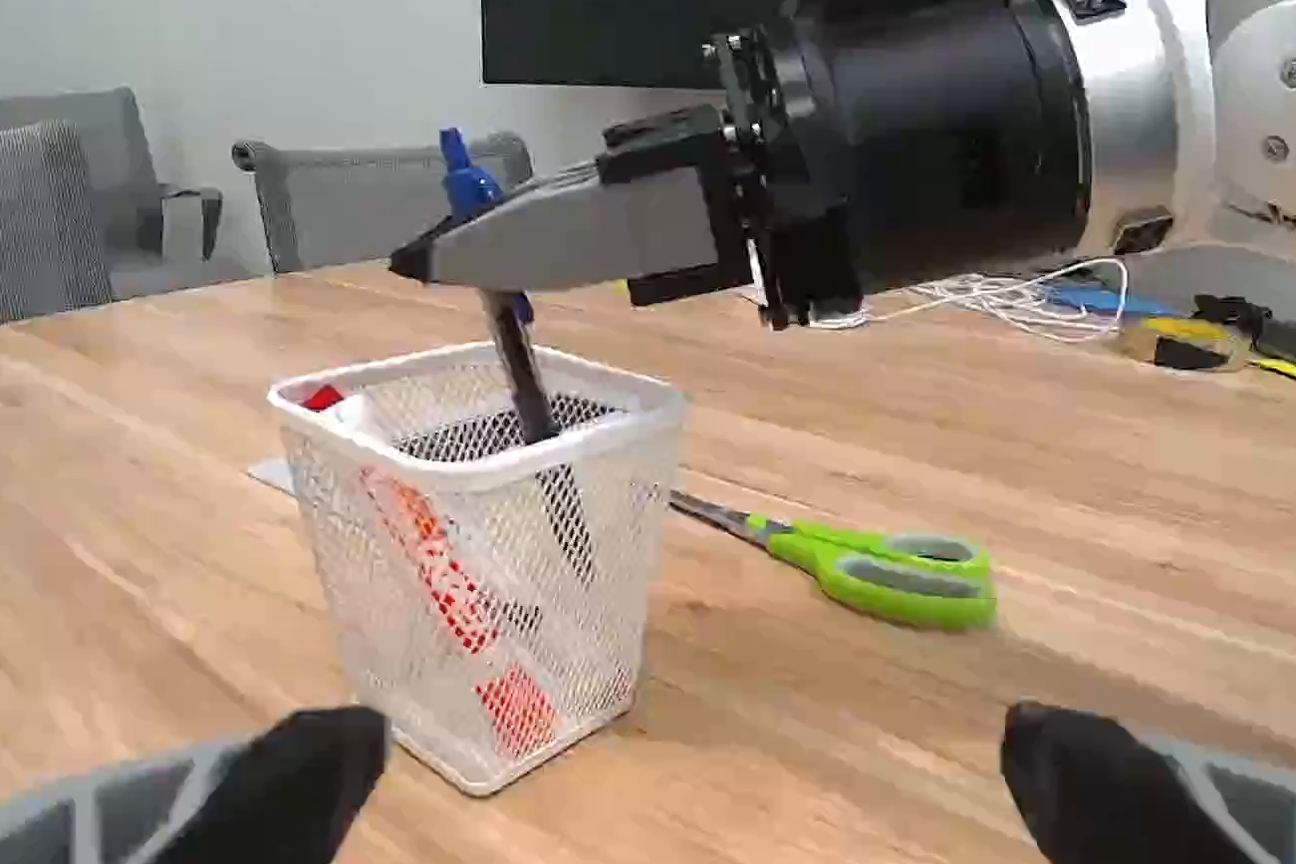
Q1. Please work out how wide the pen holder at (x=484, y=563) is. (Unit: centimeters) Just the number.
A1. 10.5

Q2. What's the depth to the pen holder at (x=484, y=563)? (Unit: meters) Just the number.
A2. 0.243

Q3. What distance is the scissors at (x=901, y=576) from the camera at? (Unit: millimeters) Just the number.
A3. 400

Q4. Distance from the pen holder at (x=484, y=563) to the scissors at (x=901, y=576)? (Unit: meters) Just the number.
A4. 0.209

